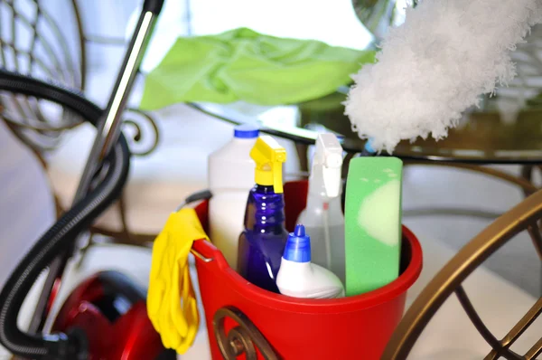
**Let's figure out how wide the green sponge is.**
0.068 m

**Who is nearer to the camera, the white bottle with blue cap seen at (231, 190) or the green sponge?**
the green sponge

